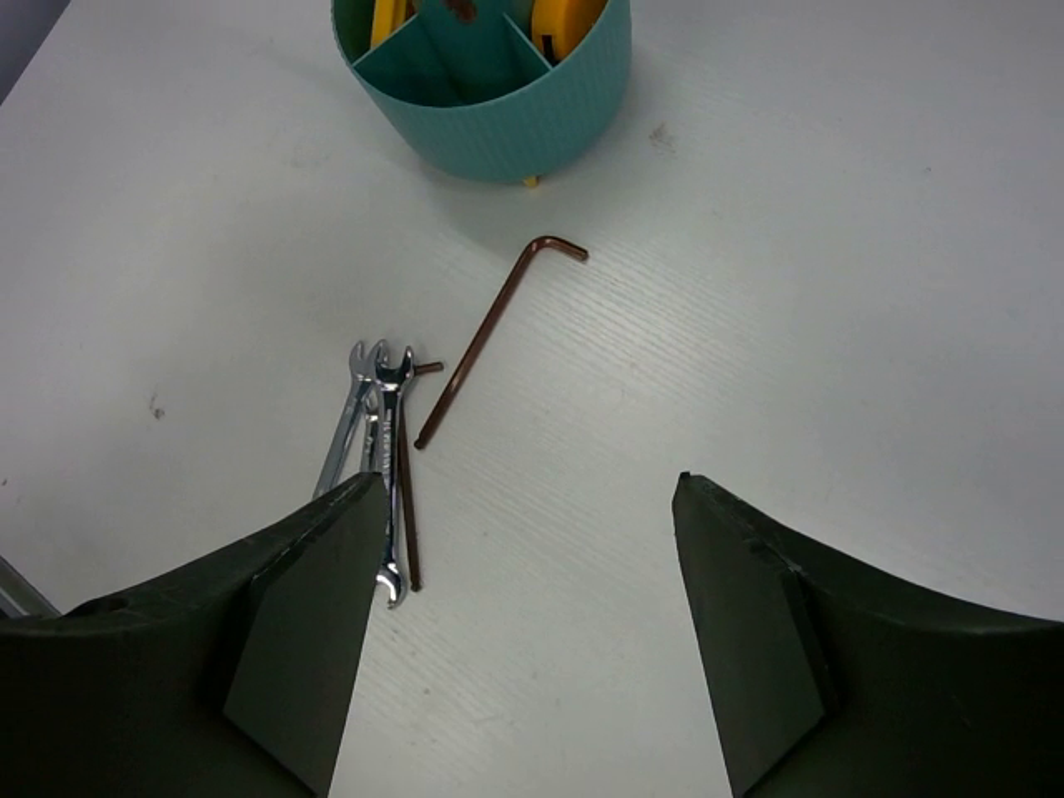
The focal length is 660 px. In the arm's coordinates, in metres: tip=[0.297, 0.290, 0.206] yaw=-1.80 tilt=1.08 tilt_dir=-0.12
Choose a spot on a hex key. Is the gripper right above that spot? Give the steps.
Hex key: pixel (482, 341)
Spot straight below the gripper: (616, 517)
Error right in the image ~ -0.072 m
Error up in the image ~ 0.099 m
Image right, in the arm's axes = (cos(yaw), sin(yaw)) = (cos(-1.80), sin(-1.80)) = (-0.227, -0.974)
Image up, in the arm's axes = (-sin(yaw), cos(yaw)) = (0.974, -0.227)
Move = error right * image right + error up * image up = -0.072 * (-0.227, -0.974) + 0.099 * (0.974, -0.227) = (0.113, 0.048) m
Goal = tip + move = (0.297, 0.290) + (0.113, 0.048) = (0.410, 0.338) m
Length of the move = sqrt(0.113**2 + 0.048**2) = 0.123 m
Lined up (within 0.02 m)? 0.123 >= 0.02, so no
